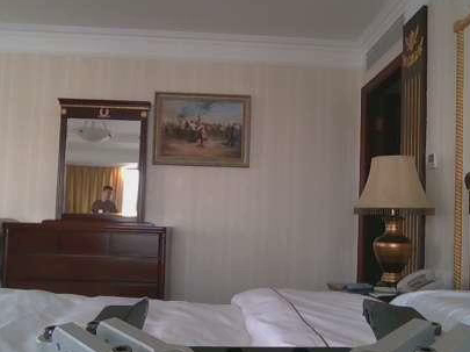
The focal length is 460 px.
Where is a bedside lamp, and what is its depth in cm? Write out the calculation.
Position in the image: (393, 191)
Edge pixels: (378, 157), (408, 257)
Size in pixels = sqrt((408 - 378)^2 + (257 - 157)^2) = 104 px
True size ≈ 56.9 cm
Distance from the camera = focal length * true size / size in pixels = 460 * 56.9 / 104 = 251.7 cm
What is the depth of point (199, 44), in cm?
380.0
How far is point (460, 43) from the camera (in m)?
2.292
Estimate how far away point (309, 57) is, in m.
3.851
